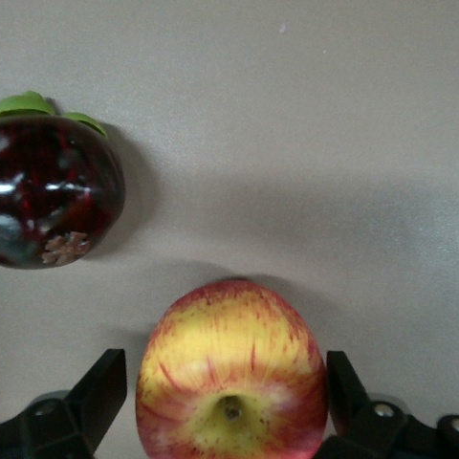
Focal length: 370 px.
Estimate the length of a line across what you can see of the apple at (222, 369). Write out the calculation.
Actual size ≈ 6.3 cm
Edge pixels: (141, 369), (324, 369)
Size in pixels = 324 - 141 = 183 px
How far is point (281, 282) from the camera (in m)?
0.177
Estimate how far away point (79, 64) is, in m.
0.162
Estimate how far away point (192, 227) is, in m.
0.173
